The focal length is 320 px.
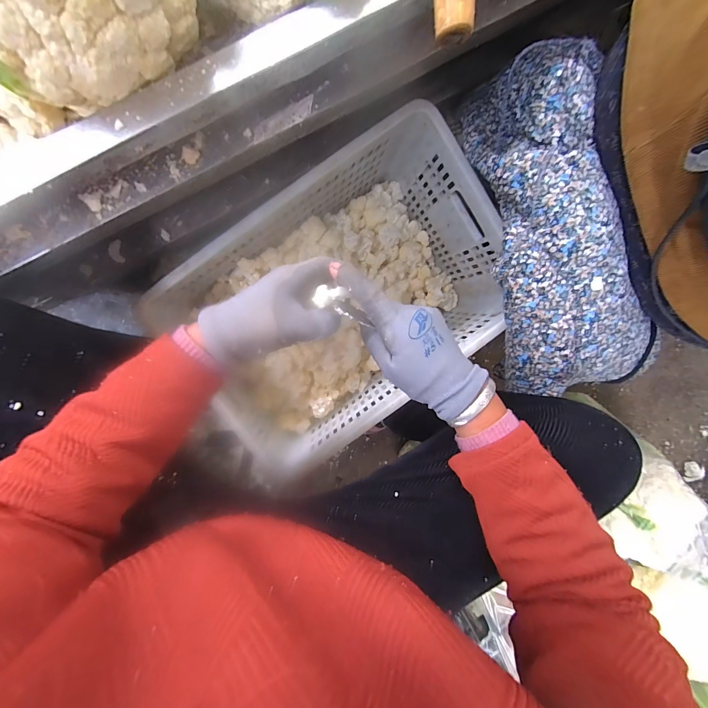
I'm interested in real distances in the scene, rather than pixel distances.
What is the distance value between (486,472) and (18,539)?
13.12 inches

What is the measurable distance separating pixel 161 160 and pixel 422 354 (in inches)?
12.61

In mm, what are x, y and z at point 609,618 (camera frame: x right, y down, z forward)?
(183, 190, 228)

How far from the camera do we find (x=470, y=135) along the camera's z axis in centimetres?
42.6

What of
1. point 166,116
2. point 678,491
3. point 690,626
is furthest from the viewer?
point 690,626

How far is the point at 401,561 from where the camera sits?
338 millimetres

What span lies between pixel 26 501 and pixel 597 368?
59.0 cm

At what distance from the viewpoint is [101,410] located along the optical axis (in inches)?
9.28

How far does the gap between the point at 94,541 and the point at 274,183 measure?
46.7cm

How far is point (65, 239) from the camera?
12.70 inches

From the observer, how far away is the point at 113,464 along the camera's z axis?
0.795 ft

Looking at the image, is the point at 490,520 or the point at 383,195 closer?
the point at 490,520

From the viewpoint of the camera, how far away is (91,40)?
214 mm

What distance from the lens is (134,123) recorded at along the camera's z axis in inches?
9.99

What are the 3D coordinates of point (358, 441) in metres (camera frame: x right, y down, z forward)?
(0.011, 0.216, 0.786)

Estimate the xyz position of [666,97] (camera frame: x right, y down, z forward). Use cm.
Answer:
(28.1, -23.0, 28.5)

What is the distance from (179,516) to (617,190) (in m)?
0.608

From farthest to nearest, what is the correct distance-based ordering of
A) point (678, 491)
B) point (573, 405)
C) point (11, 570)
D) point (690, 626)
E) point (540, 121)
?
1. point (690, 626)
2. point (678, 491)
3. point (540, 121)
4. point (573, 405)
5. point (11, 570)

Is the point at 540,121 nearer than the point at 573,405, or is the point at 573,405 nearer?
the point at 573,405

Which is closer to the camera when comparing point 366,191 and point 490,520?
point 490,520

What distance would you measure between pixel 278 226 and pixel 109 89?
279 millimetres

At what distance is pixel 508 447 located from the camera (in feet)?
0.894

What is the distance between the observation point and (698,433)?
2.941 ft
